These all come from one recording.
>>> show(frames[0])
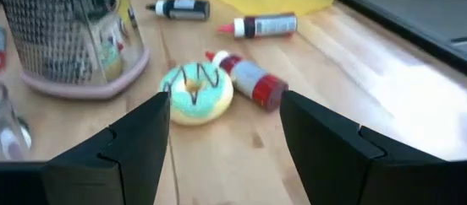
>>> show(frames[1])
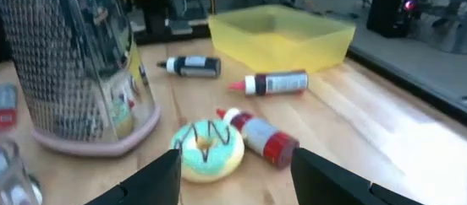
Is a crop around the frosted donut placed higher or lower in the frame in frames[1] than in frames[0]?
Lower
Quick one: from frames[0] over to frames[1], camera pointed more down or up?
Up
